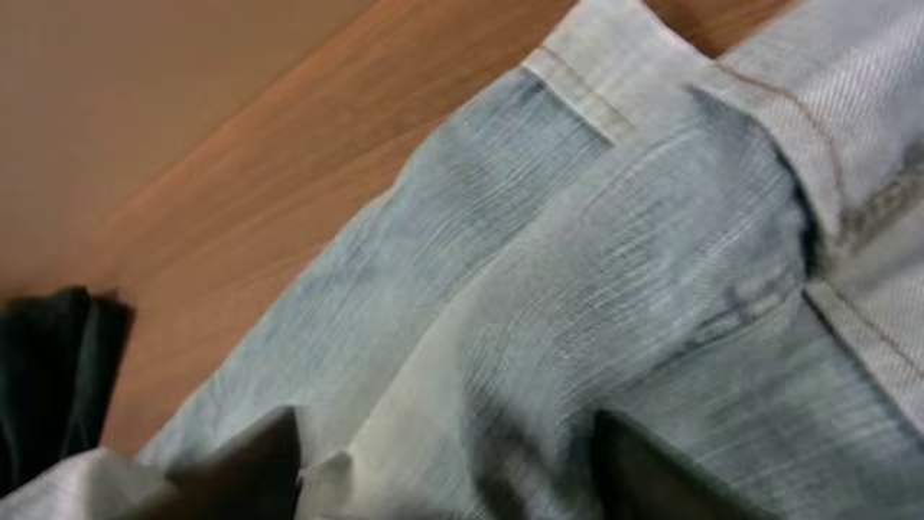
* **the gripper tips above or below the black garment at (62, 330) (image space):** below
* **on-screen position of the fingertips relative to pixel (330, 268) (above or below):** below
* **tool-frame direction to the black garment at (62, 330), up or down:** down
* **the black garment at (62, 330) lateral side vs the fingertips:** left
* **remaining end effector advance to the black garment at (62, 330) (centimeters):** 24.0
